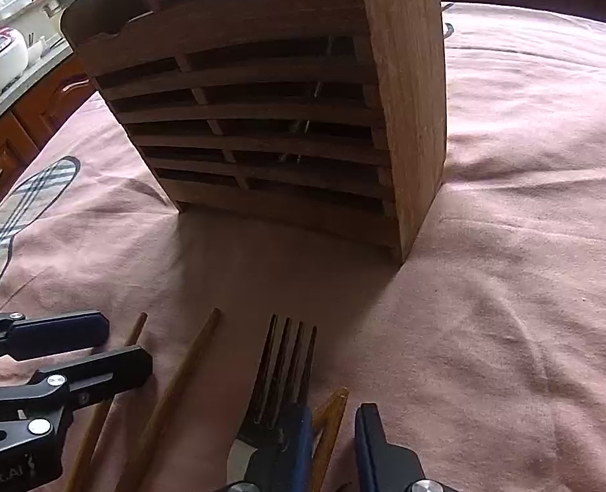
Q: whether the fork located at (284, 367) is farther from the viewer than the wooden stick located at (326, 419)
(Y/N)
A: Y.
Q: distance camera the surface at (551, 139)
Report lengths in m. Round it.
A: 0.18m.
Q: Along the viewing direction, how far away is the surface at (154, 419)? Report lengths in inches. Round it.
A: 5in.
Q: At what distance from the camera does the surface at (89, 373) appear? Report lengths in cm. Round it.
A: 13cm.
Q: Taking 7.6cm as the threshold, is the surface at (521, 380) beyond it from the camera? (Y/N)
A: Y.
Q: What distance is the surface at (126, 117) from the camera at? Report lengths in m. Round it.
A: 0.18m.
